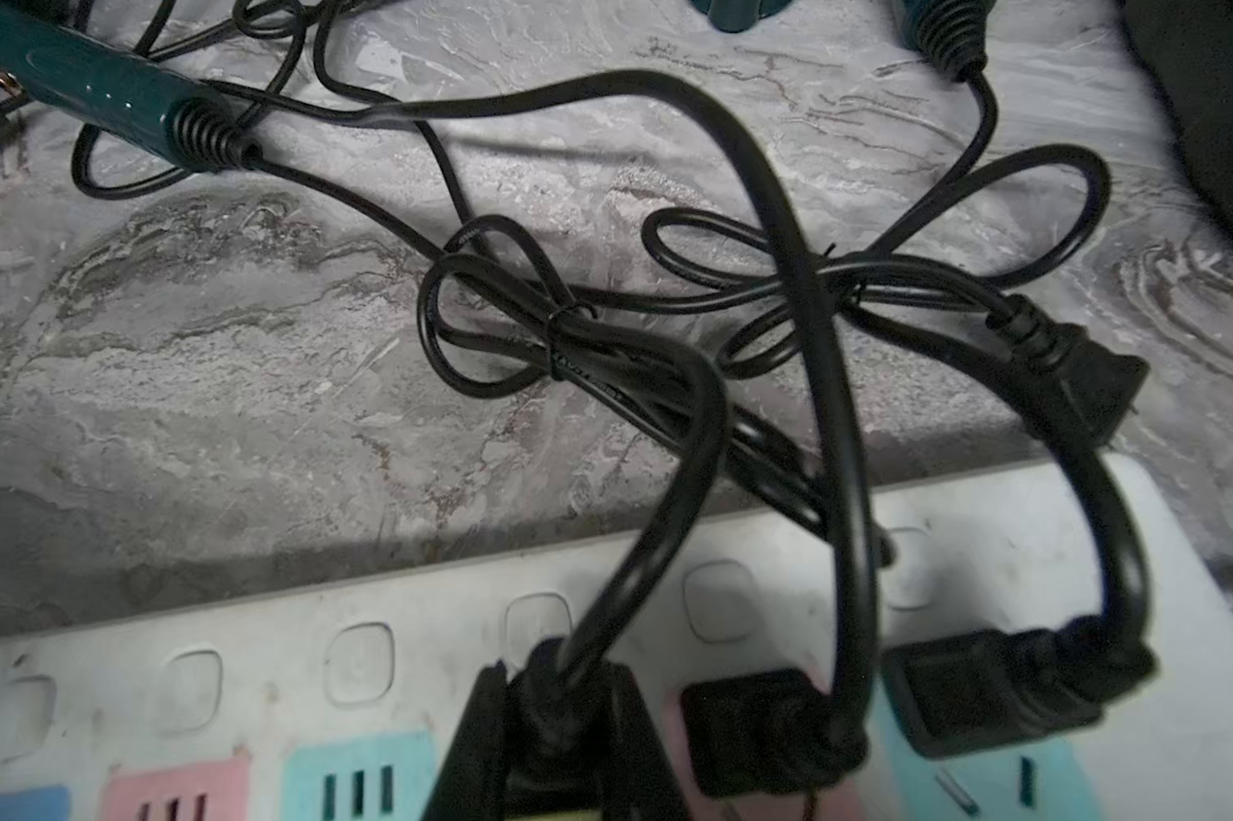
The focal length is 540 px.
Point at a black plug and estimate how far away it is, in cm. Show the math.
Position in the image: (1095, 376)
Edge pixels: (1020, 295), (1127, 412)
Apparent span = sqrt((1127 - 1020)^2 + (412 - 295)^2) = 159 px
Actual span ≈ 4.2 cm
Distance = focal length * actual span / apparent span = 540 * 4.2 / 159 = 14.3 cm
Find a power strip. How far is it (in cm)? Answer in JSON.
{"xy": [231, 738], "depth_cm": 12.1}
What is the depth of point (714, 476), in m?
0.074
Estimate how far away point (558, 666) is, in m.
0.077
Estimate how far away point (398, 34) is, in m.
0.268
